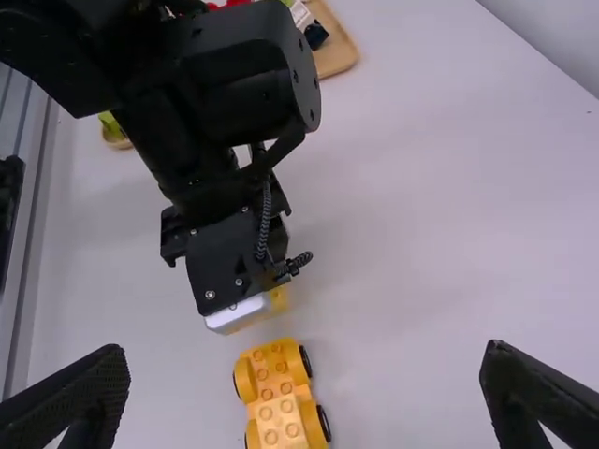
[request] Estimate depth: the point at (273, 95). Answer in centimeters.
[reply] The point at (273, 95) sits about 18.5cm away.
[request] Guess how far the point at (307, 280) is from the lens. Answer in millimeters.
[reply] It's 355mm away.
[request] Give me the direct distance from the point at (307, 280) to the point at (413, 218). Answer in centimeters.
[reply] Roughly 12.4cm in a straight line.
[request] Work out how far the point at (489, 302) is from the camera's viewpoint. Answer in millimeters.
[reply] About 315mm from the camera.
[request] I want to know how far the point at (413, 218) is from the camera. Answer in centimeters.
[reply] Looks like 37.0cm.
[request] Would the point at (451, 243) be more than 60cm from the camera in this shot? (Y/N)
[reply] N
